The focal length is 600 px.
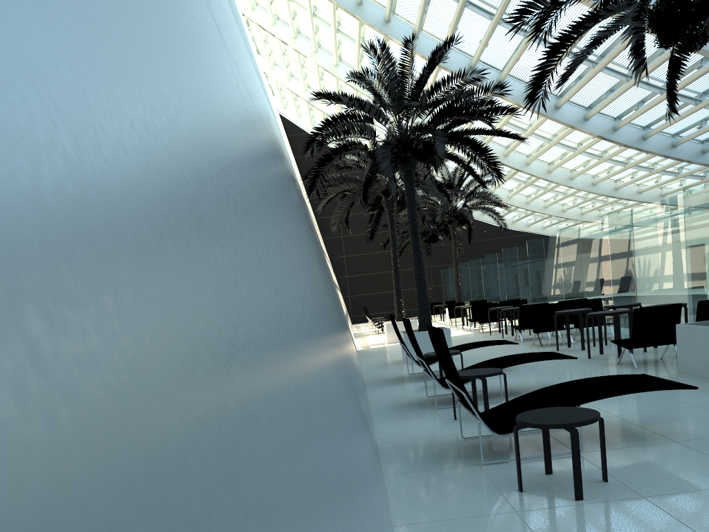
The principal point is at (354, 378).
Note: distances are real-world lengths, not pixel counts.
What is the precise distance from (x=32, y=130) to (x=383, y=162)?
11.8 meters

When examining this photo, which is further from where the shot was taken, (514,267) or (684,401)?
(514,267)

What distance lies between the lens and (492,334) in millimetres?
17943

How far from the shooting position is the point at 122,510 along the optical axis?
17.0 inches

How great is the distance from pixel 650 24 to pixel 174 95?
27.2 feet

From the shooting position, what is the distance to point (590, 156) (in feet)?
71.0

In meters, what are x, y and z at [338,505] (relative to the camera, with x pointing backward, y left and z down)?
(-1.60, 0.04, 0.34)

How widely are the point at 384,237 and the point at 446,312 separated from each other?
12.1 meters

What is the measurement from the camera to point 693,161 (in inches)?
735

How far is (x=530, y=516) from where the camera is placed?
12.4 ft

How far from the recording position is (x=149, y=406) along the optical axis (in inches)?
21.5

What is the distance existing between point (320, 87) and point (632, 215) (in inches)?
776

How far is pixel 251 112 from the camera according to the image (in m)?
4.23

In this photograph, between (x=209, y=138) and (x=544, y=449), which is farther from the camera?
(x=544, y=449)

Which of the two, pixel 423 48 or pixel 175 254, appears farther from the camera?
pixel 423 48

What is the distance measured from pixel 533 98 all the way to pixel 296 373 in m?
7.99

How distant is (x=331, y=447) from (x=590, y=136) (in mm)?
22033

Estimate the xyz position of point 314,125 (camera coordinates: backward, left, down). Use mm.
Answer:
(-35825, 2363, -14988)

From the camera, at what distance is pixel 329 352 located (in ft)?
11.6

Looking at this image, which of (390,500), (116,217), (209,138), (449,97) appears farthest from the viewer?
(449,97)

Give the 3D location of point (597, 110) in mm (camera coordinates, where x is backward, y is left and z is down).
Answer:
(-17575, -7066, -7796)

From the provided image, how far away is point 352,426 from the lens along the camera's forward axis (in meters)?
3.30

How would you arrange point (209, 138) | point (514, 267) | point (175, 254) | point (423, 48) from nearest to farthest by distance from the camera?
point (175, 254) < point (209, 138) < point (423, 48) < point (514, 267)
